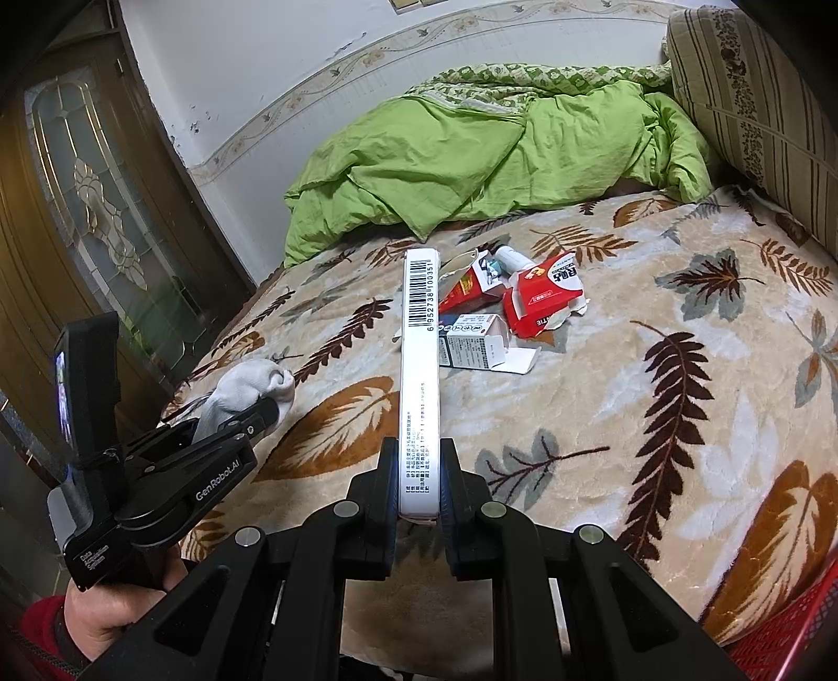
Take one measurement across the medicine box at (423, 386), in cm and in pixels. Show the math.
True size ~ 1.4 cm
Endpoints: (400, 386), (439, 386)
Size in pixels = 439 - 400 = 39 px
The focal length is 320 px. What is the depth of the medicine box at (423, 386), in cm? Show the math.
Distance from the camera = focal length * true size / size in pixels = 320 * 1.4 / 39 = 11.5 cm
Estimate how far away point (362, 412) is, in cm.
29.8
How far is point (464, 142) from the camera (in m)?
0.536
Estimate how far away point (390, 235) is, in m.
0.680
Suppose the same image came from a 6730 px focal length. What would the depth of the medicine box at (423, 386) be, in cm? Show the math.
Distance from the camera = focal length * true size / size in pixels = 6730 * 1.4 / 39 = 241.6 cm
